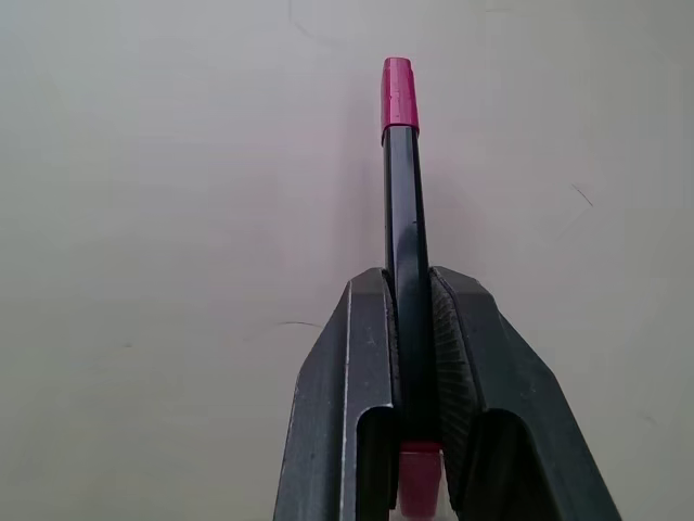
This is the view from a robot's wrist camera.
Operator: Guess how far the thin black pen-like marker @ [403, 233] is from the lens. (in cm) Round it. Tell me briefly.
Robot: Maybe 10 centimeters.
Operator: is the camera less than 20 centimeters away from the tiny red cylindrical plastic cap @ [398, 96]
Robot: yes
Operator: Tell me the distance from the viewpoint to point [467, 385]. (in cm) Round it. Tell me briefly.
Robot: It's 6 centimeters away.
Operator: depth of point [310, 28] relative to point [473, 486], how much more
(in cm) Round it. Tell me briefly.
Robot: 11 centimeters farther.
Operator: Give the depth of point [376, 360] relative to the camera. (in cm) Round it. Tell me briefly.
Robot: Point [376, 360] sits about 6 centimeters away.
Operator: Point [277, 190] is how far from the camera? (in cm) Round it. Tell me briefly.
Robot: I'd estimate 14 centimeters.
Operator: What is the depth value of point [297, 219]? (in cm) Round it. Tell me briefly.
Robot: Roughly 13 centimeters.
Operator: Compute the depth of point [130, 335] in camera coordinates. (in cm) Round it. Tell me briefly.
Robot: Its depth is about 11 centimeters.
